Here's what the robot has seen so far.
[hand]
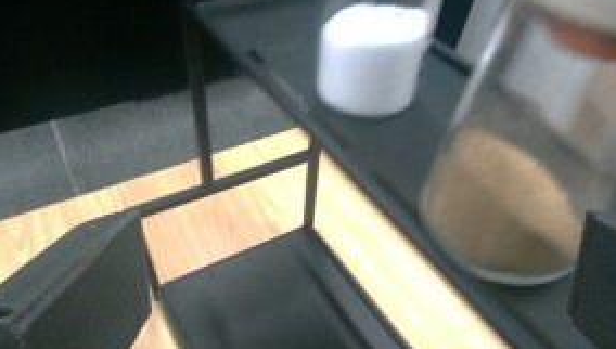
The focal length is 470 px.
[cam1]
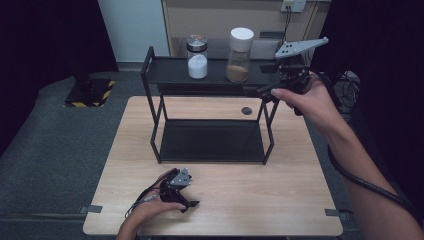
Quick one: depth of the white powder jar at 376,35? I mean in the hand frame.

0.238 m.

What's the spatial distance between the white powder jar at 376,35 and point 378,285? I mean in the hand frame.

0.338 m.

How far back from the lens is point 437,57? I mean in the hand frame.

0.327 m.

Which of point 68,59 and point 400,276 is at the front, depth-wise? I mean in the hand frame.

Point 400,276.

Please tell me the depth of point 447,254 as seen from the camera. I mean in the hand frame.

0.196 m.

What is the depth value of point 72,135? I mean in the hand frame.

1.699 m.

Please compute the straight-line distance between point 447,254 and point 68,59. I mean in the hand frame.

1.427 m.

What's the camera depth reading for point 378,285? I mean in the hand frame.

0.513 m.

